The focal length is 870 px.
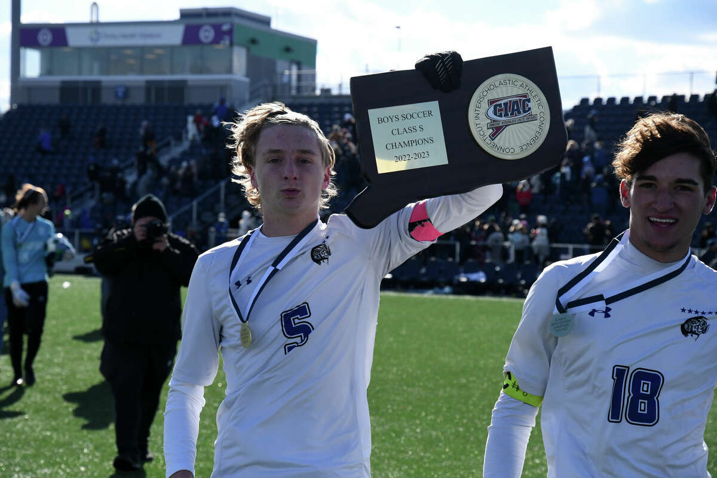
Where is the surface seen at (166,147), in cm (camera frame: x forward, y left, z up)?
(3228, 714, 339)

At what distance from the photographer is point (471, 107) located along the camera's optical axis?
2443mm

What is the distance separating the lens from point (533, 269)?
18250 millimetres

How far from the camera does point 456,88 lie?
244 centimetres

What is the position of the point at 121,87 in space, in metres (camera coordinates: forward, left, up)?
(39.69, 10.83, 6.93)

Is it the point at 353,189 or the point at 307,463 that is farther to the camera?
the point at 353,189

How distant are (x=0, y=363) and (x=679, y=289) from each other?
361 inches

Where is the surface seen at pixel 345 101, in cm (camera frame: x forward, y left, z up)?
(3156, 47, 501)

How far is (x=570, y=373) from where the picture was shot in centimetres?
247

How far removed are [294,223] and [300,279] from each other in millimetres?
199

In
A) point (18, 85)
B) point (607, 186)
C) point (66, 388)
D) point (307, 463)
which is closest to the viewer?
point (307, 463)

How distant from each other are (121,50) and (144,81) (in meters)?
2.29

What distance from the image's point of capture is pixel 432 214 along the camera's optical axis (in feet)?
8.42

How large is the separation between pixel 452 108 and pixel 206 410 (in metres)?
6.11

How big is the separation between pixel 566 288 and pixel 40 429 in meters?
5.70

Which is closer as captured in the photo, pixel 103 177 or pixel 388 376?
pixel 388 376

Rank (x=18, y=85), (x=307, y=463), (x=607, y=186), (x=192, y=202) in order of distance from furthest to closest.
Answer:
(x=18, y=85)
(x=192, y=202)
(x=607, y=186)
(x=307, y=463)

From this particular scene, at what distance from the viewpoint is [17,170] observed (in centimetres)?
3275

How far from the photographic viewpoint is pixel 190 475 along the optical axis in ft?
8.64

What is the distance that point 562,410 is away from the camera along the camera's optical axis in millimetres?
2486

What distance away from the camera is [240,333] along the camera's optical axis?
2.68m

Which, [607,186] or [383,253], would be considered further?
[607,186]

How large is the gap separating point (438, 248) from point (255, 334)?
17838 mm
